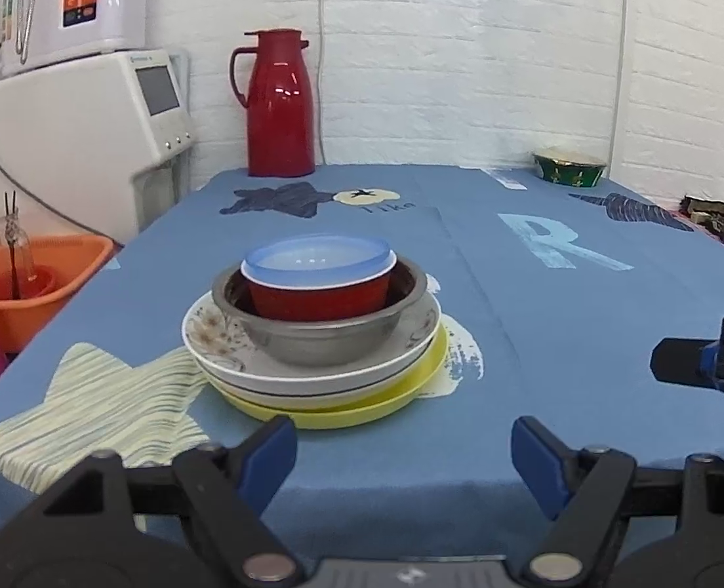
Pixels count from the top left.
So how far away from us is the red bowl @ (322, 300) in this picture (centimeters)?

29.5 centimeters.

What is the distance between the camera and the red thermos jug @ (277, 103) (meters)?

0.864 meters.

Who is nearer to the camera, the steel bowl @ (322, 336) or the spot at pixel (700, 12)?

The steel bowl @ (322, 336).

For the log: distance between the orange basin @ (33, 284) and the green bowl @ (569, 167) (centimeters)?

101.1 centimeters.

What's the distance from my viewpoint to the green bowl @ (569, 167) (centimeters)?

86.9 centimeters.

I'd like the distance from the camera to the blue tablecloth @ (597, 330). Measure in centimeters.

38.7 centimeters.

